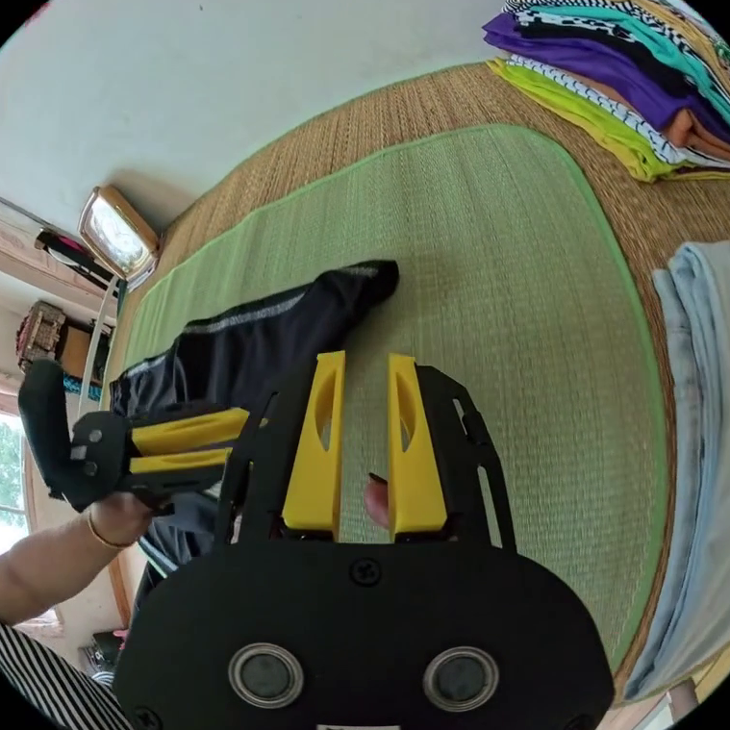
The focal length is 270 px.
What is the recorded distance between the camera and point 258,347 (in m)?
0.326

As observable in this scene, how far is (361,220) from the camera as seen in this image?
29.8 centimetres

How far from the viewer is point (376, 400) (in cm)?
23.7

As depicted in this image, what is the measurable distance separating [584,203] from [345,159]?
1.126 ft

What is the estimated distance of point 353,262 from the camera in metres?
0.286

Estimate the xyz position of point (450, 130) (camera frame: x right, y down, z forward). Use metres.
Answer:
(0.117, -0.321, 0.275)

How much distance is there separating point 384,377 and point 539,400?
0.426ft

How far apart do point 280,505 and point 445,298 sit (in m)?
0.213

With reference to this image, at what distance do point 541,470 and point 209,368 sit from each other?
1.400ft

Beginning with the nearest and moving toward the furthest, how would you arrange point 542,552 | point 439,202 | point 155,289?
point 542,552 → point 439,202 → point 155,289

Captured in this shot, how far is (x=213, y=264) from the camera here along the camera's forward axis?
1.499 feet

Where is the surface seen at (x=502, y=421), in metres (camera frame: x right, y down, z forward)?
(0.103, 0.042, 0.184)

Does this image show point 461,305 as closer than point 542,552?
No

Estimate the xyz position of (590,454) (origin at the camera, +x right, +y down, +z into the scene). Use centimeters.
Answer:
(16.1, 6.4, 14.6)

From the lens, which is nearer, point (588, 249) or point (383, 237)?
point (588, 249)

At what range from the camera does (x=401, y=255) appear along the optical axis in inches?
10.20

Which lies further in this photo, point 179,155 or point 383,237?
point 179,155

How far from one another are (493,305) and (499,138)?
0.789 feet

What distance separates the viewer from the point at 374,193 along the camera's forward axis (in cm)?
29.7

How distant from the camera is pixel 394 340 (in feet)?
0.791

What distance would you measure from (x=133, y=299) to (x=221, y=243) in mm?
652

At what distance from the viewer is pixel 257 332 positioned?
333 millimetres

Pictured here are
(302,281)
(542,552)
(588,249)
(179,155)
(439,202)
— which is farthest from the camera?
(179,155)
